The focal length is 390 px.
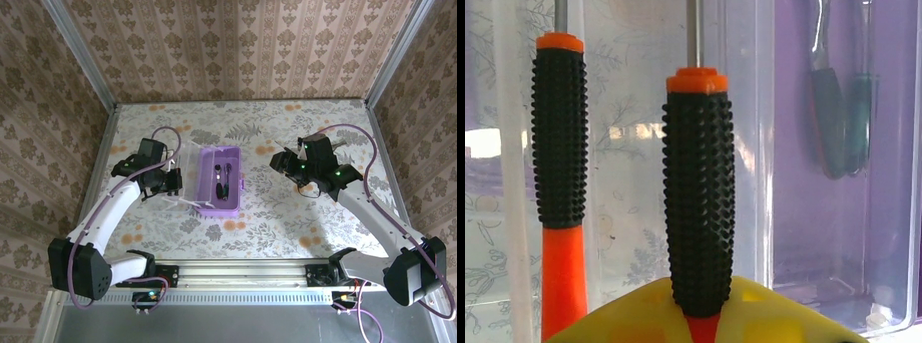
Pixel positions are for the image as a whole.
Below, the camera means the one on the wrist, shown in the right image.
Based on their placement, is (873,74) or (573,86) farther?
(873,74)

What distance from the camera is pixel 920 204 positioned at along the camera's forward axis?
25.9cm

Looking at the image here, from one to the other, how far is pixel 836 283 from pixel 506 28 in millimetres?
254

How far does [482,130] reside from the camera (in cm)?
19.5

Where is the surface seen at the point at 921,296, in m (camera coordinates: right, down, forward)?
(0.127, 0.069, 0.216)

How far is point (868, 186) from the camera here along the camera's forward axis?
0.267 metres

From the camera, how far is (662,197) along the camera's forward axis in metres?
0.226

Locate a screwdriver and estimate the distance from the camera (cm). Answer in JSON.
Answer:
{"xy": [698, 194], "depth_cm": 7.5}

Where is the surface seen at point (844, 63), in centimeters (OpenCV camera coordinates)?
(9.5, -6.8, 24.2)

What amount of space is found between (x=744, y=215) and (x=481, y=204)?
0.145 metres

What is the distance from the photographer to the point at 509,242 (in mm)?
206

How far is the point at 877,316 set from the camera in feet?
0.539

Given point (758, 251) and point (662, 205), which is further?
point (758, 251)

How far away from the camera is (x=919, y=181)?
0.259m

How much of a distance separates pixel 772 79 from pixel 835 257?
12.8 centimetres

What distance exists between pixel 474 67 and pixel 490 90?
13 millimetres

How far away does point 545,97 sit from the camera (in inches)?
3.59

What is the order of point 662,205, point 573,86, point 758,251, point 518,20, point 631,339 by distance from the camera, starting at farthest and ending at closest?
point 758,251 → point 662,205 → point 518,20 → point 573,86 → point 631,339
